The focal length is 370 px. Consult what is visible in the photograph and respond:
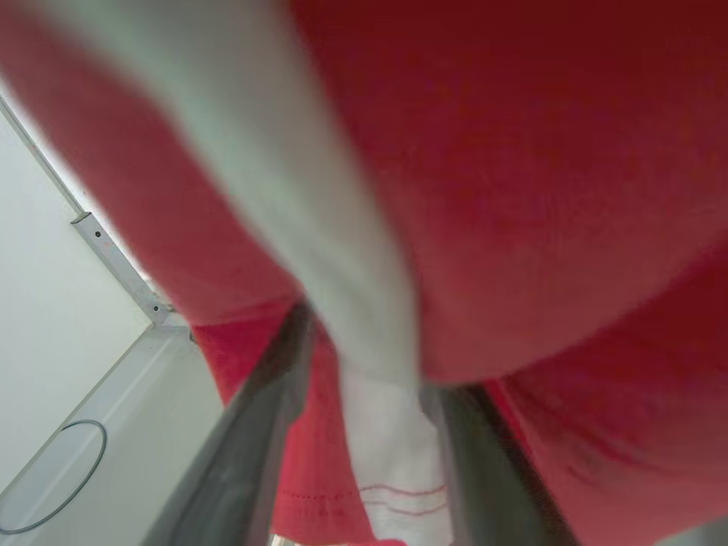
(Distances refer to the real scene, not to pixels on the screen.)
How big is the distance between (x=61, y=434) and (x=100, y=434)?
0.254 feet

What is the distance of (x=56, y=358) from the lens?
789mm

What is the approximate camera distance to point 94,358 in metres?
0.853

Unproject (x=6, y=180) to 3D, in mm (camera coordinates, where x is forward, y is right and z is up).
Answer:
(734, -693, 181)

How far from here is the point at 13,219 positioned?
741 millimetres

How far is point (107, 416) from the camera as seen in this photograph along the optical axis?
850 millimetres

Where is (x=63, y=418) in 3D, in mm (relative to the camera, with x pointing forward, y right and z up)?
(789, -653, -314)

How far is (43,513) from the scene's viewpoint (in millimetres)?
678

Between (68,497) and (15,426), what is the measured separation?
179 mm

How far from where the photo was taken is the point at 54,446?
2.517ft

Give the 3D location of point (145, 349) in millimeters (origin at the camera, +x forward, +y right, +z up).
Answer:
(961, -560, -199)

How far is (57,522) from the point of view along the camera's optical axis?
654 millimetres

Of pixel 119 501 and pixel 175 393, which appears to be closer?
pixel 119 501

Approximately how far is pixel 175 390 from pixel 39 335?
0.290 m

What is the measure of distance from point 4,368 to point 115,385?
0.735 feet

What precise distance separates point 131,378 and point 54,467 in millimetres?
235

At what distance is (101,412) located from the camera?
0.856 m

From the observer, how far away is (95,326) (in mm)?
856

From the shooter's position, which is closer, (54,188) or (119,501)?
(119,501)

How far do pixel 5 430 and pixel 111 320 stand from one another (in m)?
0.288
